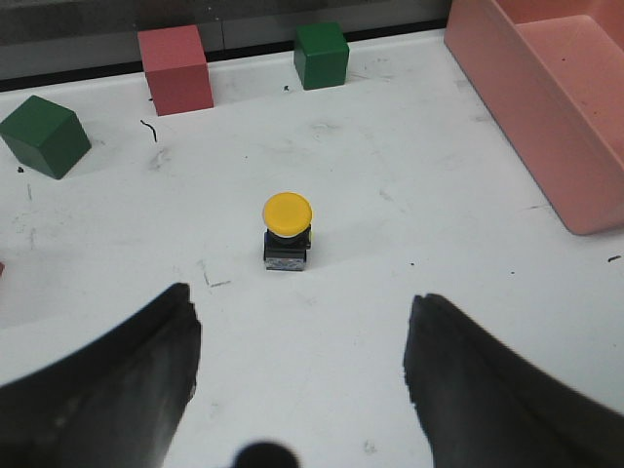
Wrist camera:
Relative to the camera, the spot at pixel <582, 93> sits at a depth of 0.56 metres.
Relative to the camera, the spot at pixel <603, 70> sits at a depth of 0.58 metres.
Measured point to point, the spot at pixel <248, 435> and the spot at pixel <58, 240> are 0.23 metres apart.
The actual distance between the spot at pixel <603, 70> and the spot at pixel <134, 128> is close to 0.55 metres.
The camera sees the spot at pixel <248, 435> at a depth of 0.34 metres.
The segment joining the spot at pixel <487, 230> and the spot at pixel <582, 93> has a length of 0.24 metres.
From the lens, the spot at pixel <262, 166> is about 0.47 metres away.
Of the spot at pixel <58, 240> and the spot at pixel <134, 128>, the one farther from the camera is the spot at pixel <134, 128>.
